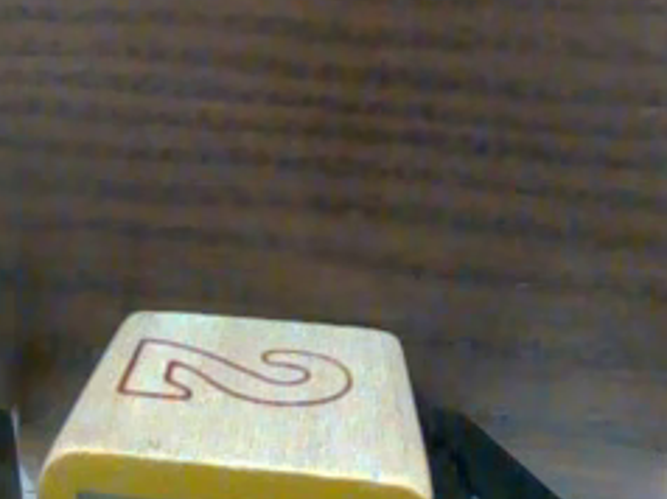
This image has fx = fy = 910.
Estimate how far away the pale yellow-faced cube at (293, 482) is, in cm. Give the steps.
True size ≈ 3.0 cm
Edges: (40, 482), (430, 482)
Apparent size = 430 - 40 = 390 px
Depth = focal length × true size / apparent size = 910 × 3.0 / 390 = 7.0 cm
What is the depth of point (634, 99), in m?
0.088
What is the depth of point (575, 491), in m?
0.095
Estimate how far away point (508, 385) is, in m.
0.094
